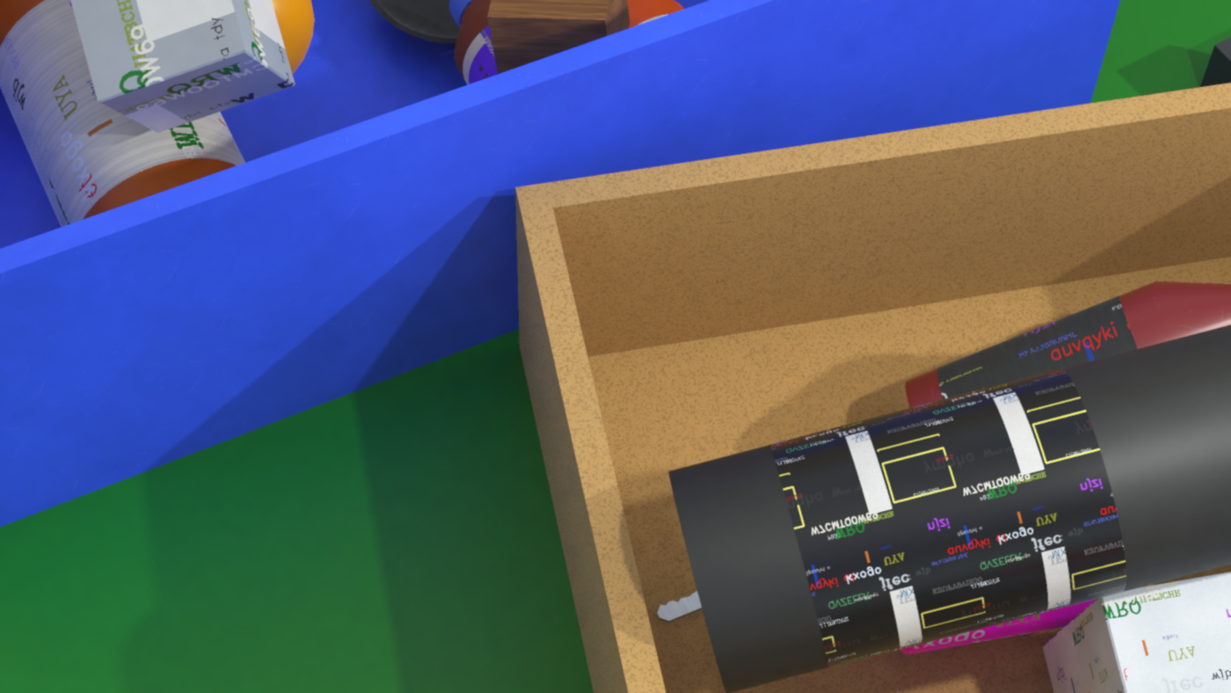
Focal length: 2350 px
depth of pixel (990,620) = 88 cm
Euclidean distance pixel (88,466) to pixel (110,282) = 12 cm
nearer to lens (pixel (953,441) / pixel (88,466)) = Pixel (953,441)
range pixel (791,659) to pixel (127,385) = 31 cm
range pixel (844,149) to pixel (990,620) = 23 cm
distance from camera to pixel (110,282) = 93 cm
